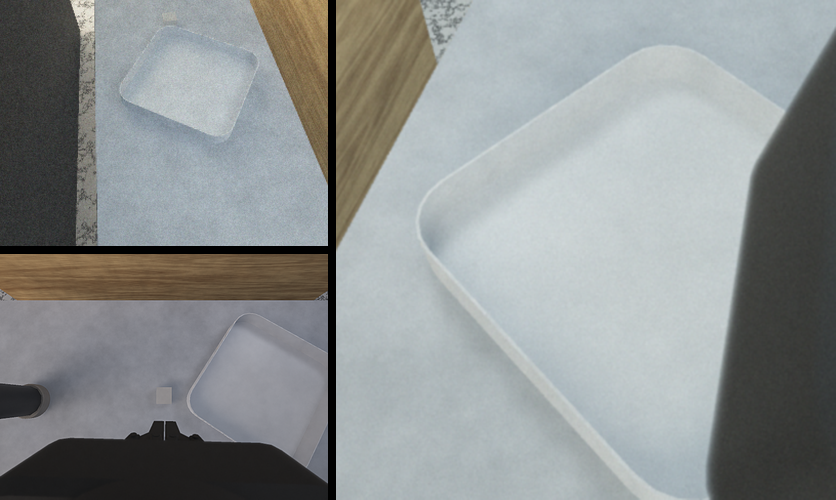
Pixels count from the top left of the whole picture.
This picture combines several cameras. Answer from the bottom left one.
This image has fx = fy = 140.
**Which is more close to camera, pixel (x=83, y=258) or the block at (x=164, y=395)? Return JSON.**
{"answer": "block at (x=164, y=395)"}

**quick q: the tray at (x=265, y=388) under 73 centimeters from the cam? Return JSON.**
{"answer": true}

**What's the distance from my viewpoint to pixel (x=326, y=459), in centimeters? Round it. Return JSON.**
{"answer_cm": 35}

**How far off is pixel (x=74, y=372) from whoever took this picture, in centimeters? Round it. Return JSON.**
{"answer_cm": 40}

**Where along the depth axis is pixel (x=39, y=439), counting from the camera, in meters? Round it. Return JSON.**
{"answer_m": 0.37}

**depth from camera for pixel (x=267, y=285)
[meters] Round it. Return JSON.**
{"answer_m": 0.67}

